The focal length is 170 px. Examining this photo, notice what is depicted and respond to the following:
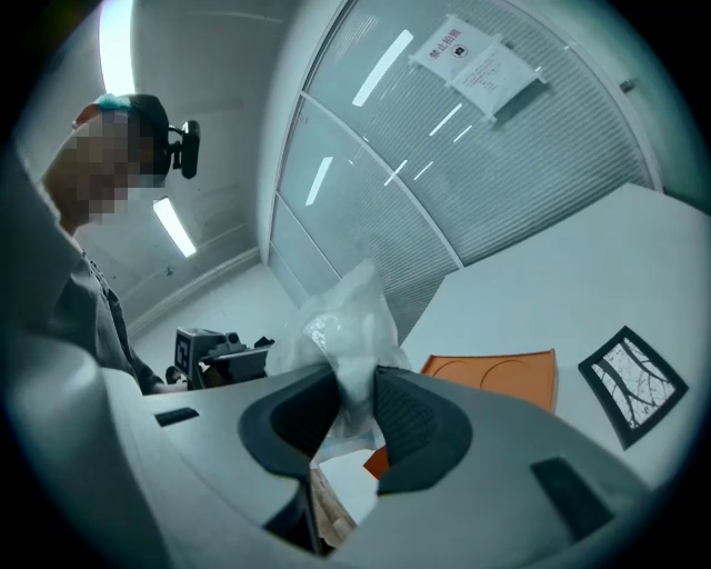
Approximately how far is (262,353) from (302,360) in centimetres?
11.3

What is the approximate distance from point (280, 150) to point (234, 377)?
176.3cm

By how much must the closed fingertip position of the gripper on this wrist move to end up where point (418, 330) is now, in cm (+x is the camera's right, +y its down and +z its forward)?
(24.5, 13.7, 50.9)

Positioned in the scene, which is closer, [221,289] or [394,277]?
[394,277]

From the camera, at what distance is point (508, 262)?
1.686 feet

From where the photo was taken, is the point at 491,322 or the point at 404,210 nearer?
the point at 491,322

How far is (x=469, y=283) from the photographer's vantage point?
630mm

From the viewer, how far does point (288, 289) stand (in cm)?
320.4

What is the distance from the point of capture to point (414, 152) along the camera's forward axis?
68.4 centimetres

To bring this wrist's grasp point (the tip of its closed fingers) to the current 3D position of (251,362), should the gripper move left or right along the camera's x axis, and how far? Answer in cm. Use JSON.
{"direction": "left", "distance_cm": 11.9}

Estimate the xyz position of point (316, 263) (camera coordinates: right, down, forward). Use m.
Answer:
(-0.468, -0.203, 1.895)

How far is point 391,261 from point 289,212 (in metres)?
1.302

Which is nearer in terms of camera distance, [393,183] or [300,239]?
[393,183]

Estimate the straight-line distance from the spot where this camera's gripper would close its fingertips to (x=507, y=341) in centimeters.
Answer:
39.7

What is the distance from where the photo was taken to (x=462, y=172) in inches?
23.67

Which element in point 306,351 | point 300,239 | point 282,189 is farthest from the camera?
point 300,239

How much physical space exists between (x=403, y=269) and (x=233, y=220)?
3479 mm

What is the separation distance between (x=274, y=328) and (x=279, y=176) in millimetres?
2865

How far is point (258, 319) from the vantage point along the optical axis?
3.138 m

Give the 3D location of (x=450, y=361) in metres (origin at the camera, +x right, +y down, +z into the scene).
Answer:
(0.186, 0.159, 0.289)

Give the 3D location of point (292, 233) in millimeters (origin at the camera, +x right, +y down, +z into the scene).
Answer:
(-770, -574, 1910)

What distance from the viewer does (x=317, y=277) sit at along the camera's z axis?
2.062 metres

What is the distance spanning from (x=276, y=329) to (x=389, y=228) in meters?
3.204

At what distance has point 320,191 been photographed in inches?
49.22

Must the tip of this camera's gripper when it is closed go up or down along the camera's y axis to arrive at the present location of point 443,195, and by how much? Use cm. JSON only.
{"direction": "up", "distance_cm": 47.6}

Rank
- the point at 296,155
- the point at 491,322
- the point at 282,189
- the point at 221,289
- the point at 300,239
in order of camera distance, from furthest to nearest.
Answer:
the point at 221,289 > the point at 300,239 > the point at 282,189 > the point at 296,155 > the point at 491,322

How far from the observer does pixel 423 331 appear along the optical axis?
0.586 m
